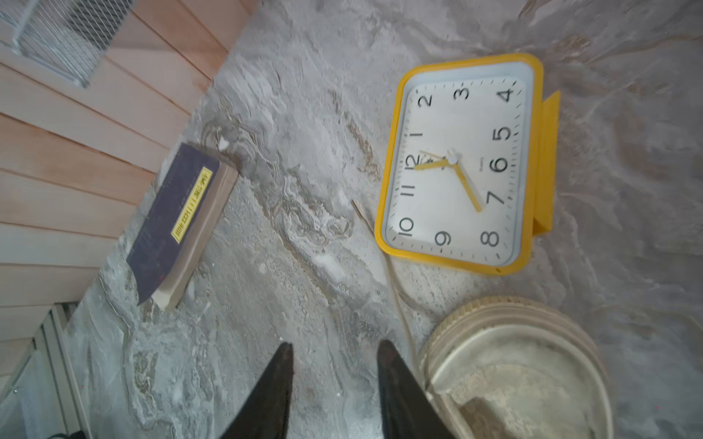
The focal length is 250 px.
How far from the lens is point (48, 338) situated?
0.42m

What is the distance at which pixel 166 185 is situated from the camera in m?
0.36

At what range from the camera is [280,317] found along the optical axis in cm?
25.1

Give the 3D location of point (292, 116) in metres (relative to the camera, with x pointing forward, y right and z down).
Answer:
(0.301, -0.055, -0.115)

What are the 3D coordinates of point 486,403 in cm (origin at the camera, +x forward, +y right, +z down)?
(14.3, 8.7, 10.2)

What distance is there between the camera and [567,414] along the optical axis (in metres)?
0.12

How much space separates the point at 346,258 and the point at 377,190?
0.07 metres

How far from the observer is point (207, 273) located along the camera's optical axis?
0.30 meters

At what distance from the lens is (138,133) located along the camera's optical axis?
0.38 m

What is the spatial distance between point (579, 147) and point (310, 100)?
25.4cm

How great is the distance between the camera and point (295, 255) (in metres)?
0.26

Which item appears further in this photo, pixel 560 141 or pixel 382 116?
pixel 382 116

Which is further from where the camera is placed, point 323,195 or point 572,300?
point 323,195

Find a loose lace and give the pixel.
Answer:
(396, 289)

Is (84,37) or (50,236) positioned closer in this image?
(84,37)

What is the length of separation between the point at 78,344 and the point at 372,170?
1.693ft

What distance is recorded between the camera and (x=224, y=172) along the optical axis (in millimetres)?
305

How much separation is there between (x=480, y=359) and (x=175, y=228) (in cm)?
34.6

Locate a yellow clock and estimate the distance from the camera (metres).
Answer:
[460,163], 0.181 metres
